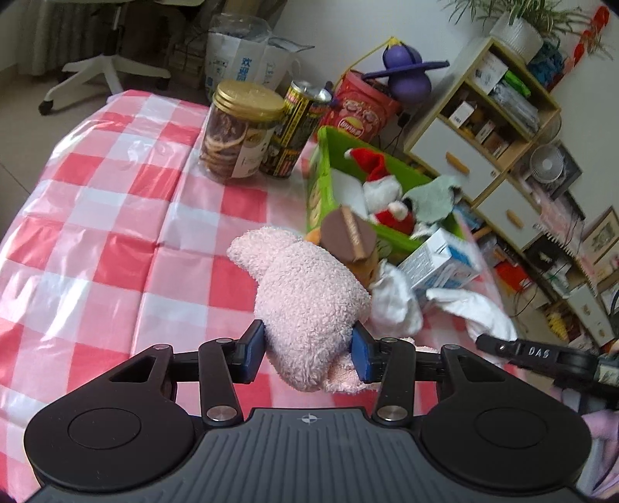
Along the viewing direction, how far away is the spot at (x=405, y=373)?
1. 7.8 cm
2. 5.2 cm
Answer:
1
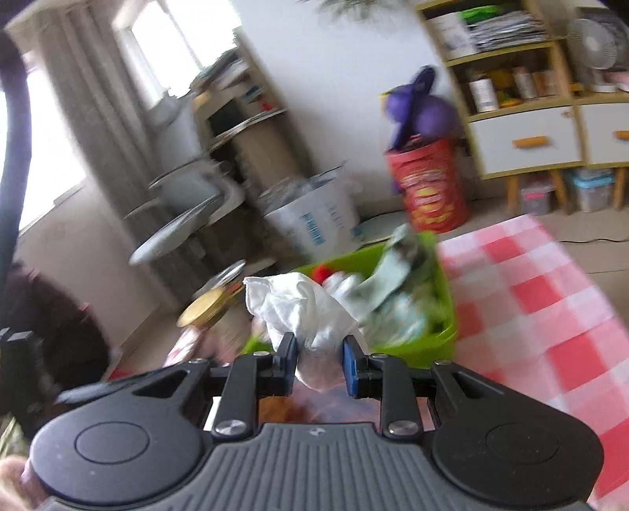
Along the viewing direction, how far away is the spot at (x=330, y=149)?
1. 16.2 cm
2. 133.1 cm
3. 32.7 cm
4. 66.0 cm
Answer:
2
